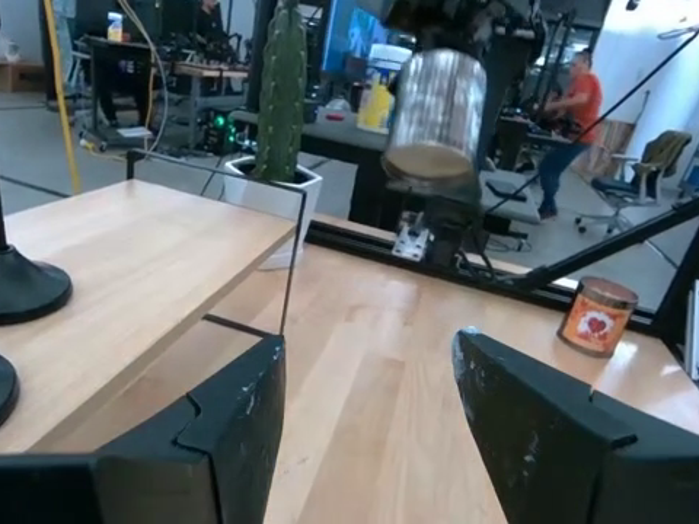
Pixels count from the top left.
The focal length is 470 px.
how much further does the gripper need to advance to be level with the black candle stick holder at column 9, row 290
=> Estimated 141 mm.
Is the gripper currently to the right of the black candle stick holder at column 9, row 290, so that it must move left? Return a boolean.
=> True
